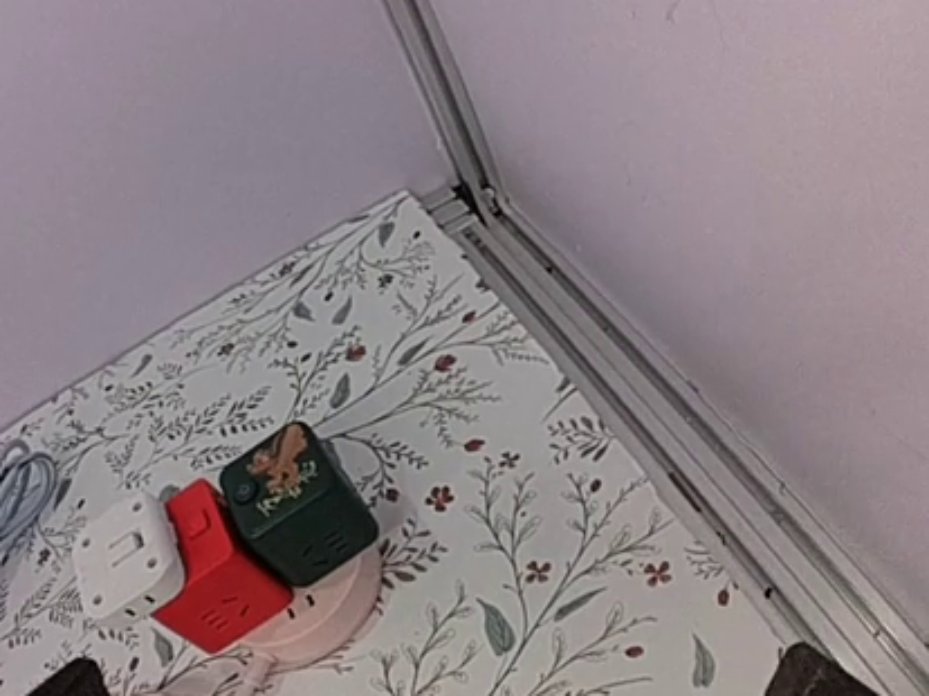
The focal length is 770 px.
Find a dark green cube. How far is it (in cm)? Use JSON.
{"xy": [304, 519], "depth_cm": 35.5}
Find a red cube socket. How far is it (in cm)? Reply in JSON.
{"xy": [230, 596], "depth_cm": 35.5}
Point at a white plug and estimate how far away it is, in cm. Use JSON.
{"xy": [129, 569], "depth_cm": 33.6}
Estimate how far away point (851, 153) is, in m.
0.214
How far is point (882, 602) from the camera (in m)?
0.303
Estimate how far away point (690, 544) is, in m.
0.357
